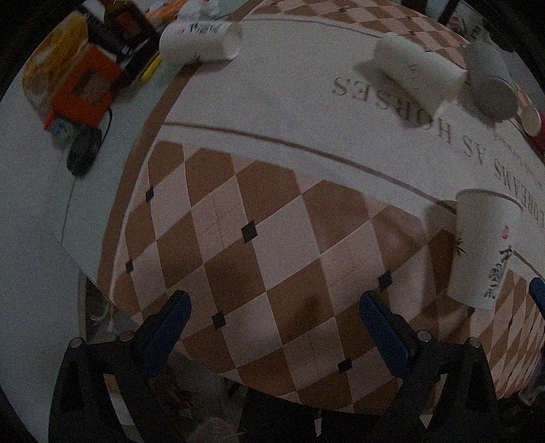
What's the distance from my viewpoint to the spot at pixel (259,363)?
15.8 centimetres
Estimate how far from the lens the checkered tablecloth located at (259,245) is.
16.7 centimetres
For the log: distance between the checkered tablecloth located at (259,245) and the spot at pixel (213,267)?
4.4 centimetres
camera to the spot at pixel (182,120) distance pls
19.1 centimetres
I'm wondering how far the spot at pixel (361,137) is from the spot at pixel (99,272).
33.5 centimetres
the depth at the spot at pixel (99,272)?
19.6 centimetres
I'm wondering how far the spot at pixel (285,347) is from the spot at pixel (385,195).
15.2 centimetres
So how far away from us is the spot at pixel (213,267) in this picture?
17.1 centimetres
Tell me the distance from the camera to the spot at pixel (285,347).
15.7 centimetres
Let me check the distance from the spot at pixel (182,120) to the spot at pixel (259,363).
25.7 centimetres
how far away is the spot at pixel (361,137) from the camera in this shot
16.1 centimetres
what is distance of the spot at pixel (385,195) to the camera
15.5 centimetres
